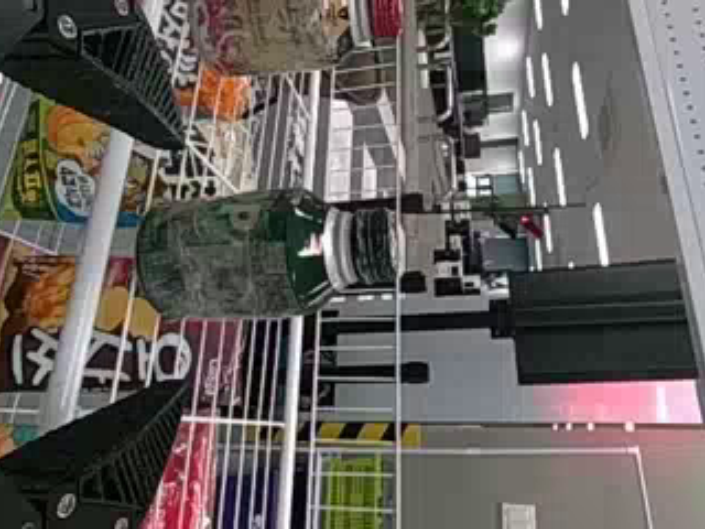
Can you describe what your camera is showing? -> The view is turned sideways and shows a dark green bottle between two black gripper fingers, with white wire racks, colourful snack packets and a large room with ceiling lights behind.
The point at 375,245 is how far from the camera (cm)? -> Approximately 23.0 cm.
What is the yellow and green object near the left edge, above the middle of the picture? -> A snack packet
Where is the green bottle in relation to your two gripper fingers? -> The green bottle is between the two black gripper fingers.
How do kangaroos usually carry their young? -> Kangaroo mothers carry their young in a pouch on their belly.
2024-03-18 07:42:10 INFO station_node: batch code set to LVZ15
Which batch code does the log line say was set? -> LVZ15
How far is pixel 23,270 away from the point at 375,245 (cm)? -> Approximately 38.7 cm.
